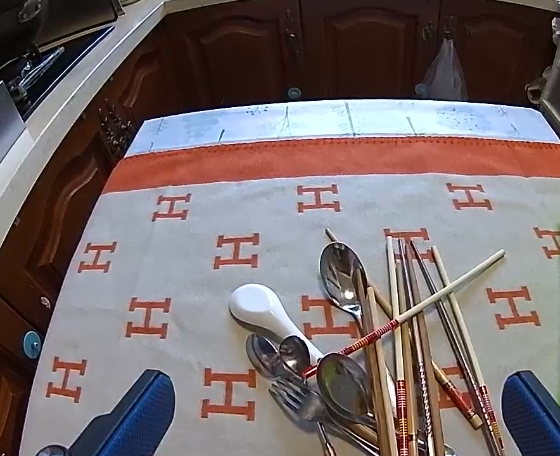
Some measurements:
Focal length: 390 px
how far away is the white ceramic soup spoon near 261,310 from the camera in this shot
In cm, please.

32.9

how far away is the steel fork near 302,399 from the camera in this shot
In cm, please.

27.3

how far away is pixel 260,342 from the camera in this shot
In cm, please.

31.6

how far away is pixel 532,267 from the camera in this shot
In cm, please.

33.7

